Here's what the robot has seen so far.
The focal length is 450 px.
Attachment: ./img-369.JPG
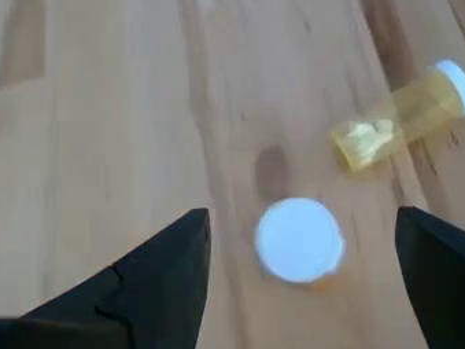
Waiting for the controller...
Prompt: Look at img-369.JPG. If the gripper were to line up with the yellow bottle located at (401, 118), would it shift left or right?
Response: right

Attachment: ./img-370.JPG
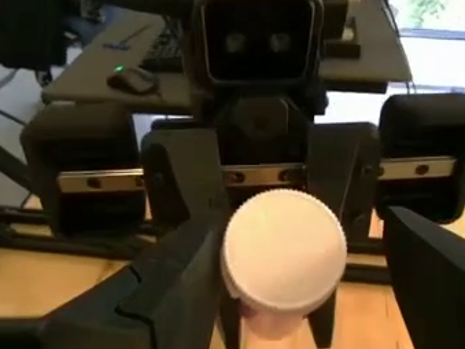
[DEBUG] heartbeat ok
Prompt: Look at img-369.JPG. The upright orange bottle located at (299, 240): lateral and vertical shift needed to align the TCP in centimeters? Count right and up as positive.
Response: (-0.1, -2.0)

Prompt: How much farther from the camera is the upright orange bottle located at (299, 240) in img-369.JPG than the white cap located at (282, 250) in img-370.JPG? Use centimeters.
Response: 4.5

